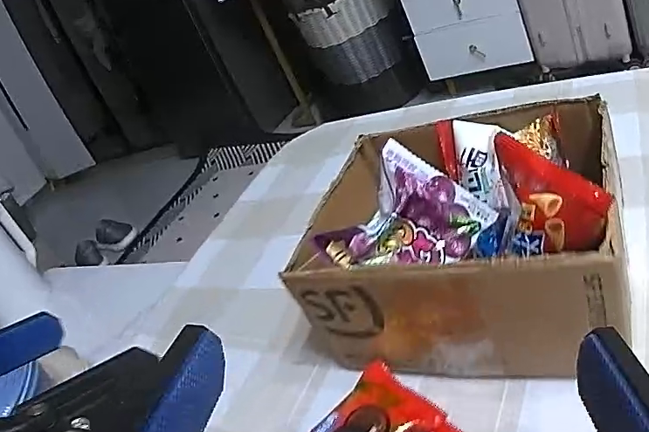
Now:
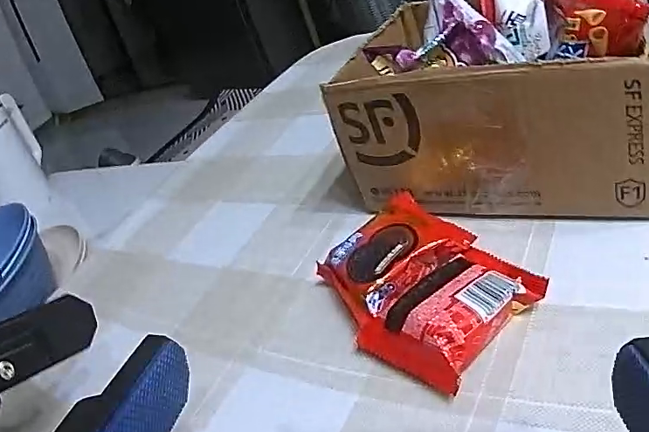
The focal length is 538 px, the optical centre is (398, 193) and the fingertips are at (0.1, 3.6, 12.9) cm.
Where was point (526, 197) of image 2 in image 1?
[493, 365]
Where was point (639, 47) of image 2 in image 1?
[598, 237]
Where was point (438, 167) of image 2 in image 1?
[406, 340]
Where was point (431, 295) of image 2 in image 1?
out of view
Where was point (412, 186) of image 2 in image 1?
[384, 354]
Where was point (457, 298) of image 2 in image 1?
out of view
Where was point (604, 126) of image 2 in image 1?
[565, 308]
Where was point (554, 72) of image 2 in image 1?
[510, 271]
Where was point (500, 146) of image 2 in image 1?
[463, 327]
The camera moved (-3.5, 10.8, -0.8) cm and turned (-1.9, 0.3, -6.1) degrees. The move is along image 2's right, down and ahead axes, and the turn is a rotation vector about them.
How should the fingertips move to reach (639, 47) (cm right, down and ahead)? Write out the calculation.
Same point in image 1: (598, 237)
Lens distortion: too large to triangulate
Depth: about 28.0 cm
Right of the camera: about 13.9 cm
Down from the camera: about -8.5 cm
Offset = (right, down, depth) - fingertips = (13.9, -8.5, 28.0) - (0.1, 3.6, 12.9) = (13.8, -12.1, 15.1) cm
Is that point where the fingertips would close? no
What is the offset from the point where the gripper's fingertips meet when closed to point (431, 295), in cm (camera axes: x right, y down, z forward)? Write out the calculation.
Same point in image 1: out of view, so can't triangulate
Depth: about 29.9 cm
Right of the camera = (x - centre x) * depth / focal length = (431 - 398) * 29.9 / 538 = 1.8 cm
Down from the camera = (y - centre y) * depth / focal length = (295 - 193) * 29.9 / 538 = 5.7 cm
Offset = (right, down, depth) - fingertips = (1.8, 5.7, 29.9) - (0.1, 3.6, 12.9) = (1.7, 2.1, 17.0) cm
Is that point where the fingertips would close? no
